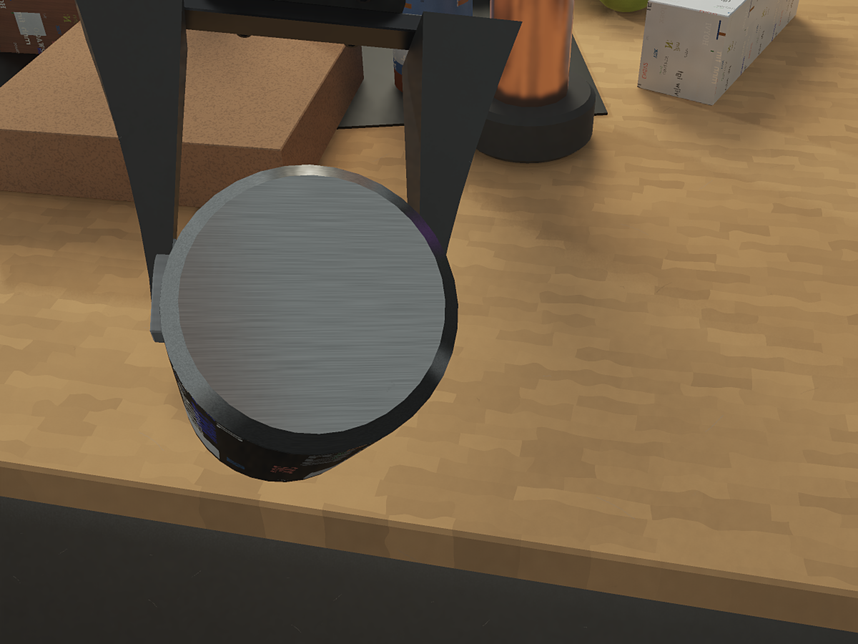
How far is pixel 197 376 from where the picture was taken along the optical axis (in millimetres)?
195

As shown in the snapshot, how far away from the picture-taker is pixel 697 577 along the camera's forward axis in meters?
0.40

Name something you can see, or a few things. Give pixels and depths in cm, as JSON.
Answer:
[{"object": "box", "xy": [706, 44], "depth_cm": 69.6}]

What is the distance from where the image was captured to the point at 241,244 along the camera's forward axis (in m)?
0.20

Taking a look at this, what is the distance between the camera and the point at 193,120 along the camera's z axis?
2.020 ft

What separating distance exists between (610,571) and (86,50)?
1.804 ft

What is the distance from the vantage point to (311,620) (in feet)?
4.17

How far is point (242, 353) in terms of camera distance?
0.648 feet

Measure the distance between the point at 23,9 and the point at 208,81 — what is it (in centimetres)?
25.3

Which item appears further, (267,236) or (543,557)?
(543,557)

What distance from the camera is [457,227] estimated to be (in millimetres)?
602

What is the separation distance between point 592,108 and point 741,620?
0.87m

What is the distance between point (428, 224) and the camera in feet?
0.88

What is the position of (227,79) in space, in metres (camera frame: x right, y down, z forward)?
(-0.143, -0.172, 0.663)

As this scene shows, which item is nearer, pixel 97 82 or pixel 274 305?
pixel 274 305

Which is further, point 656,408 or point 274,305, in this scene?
point 656,408

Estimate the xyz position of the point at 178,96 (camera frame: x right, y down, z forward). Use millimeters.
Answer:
(-69, -62, 257)

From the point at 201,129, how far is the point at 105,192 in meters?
0.08
